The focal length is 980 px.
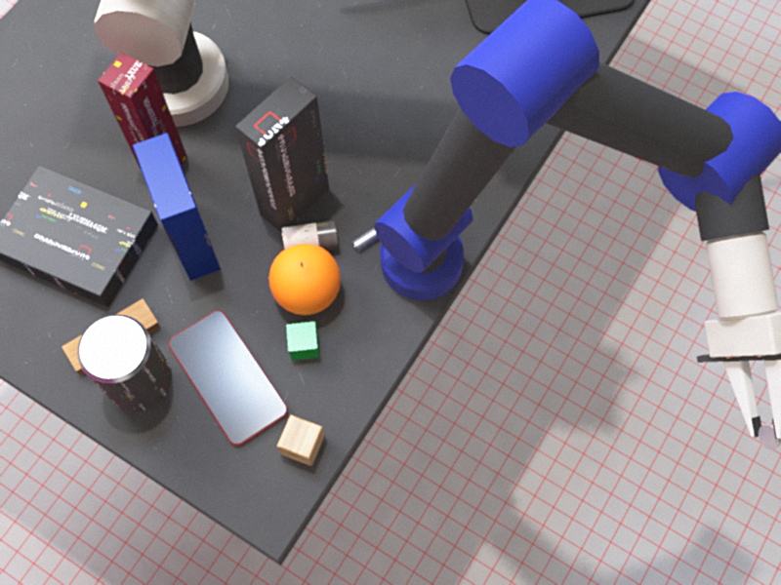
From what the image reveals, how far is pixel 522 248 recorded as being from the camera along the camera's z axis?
200.3cm

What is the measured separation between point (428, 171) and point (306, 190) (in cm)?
27.1

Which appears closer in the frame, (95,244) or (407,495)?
(95,244)

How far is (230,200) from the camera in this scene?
1176 millimetres

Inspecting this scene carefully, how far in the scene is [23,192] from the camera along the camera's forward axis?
114.2 cm

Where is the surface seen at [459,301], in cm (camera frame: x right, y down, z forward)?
(13.8, 1.9, 195.8)

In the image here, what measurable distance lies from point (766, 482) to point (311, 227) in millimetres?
1128

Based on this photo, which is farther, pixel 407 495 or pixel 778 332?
pixel 407 495

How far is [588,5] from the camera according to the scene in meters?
1.273

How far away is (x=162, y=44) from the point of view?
1074 millimetres

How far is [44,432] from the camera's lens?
186.0cm

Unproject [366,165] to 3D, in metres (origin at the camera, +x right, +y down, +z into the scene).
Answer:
(-0.029, -0.155, 1.194)

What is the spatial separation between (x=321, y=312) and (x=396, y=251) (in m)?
0.131

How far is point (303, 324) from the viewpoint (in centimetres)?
108.0

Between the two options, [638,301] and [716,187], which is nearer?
[716,187]

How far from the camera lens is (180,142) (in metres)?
1.163

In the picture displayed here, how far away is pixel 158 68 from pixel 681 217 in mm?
1245

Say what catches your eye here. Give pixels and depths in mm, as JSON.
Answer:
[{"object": "coin", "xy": [768, 437], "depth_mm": 826}, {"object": "phone", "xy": [227, 378], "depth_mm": 1080}]
